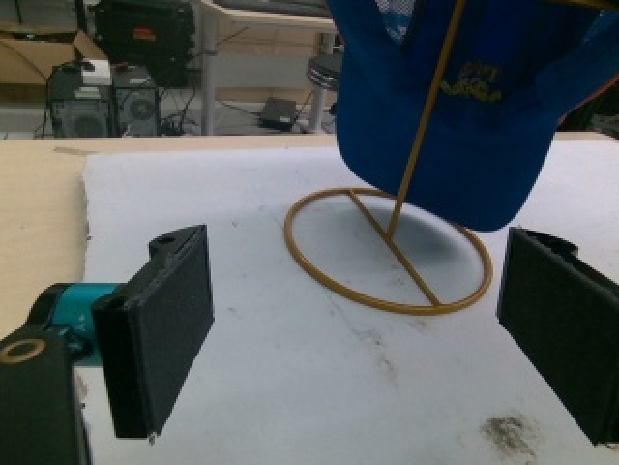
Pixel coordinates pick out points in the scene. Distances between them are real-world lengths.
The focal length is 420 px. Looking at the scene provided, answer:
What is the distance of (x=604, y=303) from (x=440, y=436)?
153mm

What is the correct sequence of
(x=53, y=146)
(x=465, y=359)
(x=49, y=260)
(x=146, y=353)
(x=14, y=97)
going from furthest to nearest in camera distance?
(x=14, y=97)
(x=53, y=146)
(x=49, y=260)
(x=465, y=359)
(x=146, y=353)

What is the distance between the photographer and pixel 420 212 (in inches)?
14.97

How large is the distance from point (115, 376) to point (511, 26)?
1.006 ft

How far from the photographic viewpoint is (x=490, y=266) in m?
0.32

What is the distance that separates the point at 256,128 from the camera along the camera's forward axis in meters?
2.29

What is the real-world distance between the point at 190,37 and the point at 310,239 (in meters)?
2.56

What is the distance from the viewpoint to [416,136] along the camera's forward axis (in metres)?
0.29

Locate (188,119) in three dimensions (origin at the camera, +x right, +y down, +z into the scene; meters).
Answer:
(-0.626, -0.586, 2.182)

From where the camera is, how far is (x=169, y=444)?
0.18 metres

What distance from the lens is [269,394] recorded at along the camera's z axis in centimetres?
20.4

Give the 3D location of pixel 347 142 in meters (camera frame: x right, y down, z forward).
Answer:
(0.031, -0.073, 0.340)

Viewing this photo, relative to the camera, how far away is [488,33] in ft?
0.92

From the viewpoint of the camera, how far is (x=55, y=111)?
1309mm

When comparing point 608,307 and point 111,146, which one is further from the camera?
point 111,146

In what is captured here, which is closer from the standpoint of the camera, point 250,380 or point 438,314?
point 250,380

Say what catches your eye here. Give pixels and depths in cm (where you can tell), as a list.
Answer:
- cap (465,107): 30.3 cm
- wire stand (389,254)

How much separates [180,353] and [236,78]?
102.54 inches
